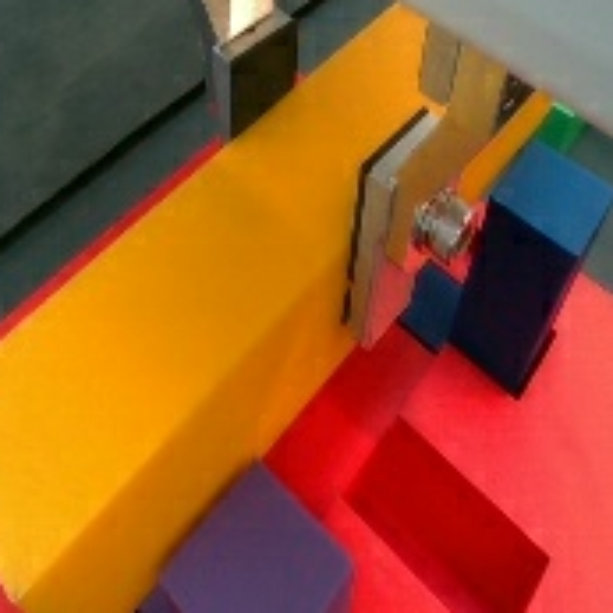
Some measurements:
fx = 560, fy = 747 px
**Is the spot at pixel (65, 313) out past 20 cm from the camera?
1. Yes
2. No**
2

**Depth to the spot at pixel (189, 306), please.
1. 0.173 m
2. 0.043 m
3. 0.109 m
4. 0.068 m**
3

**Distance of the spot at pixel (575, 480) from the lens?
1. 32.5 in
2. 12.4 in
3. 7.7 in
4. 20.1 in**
3

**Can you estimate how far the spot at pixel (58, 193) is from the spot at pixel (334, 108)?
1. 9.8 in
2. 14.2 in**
1

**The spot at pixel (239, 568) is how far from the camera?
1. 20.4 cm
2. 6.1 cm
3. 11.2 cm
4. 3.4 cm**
3

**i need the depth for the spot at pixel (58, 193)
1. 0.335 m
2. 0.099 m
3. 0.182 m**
1

